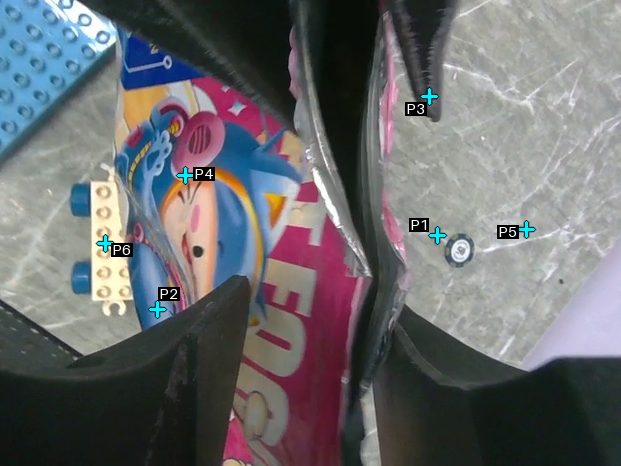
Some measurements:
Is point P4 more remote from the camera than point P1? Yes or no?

No.

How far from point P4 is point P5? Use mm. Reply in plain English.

About 461 millimeters.

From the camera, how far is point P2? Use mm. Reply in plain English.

Somewhere near 235 millimeters.

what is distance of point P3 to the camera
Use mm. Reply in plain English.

Roughly 108 millimeters.

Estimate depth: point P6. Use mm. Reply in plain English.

Looks like 337 millimeters.

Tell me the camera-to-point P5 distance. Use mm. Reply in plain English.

The depth is 514 millimeters.

